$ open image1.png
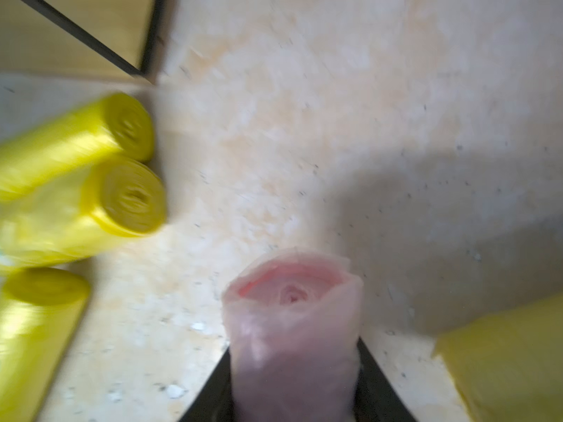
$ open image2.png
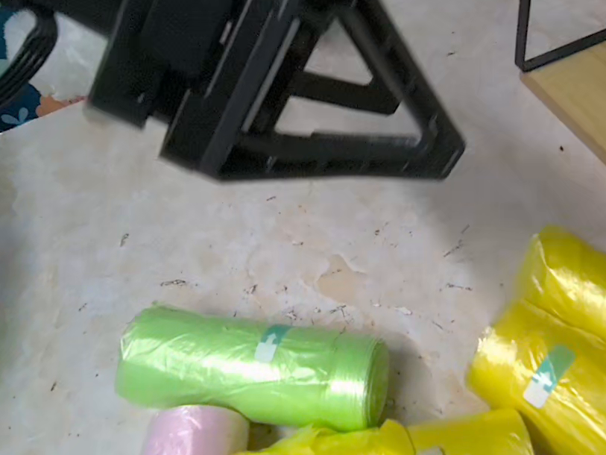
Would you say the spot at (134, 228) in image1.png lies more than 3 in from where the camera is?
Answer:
yep
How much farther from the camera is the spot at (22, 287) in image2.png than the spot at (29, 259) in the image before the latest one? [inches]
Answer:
9
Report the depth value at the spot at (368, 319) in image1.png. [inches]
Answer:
5
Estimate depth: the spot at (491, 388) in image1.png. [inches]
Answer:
4
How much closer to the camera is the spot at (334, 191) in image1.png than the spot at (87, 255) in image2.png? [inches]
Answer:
10
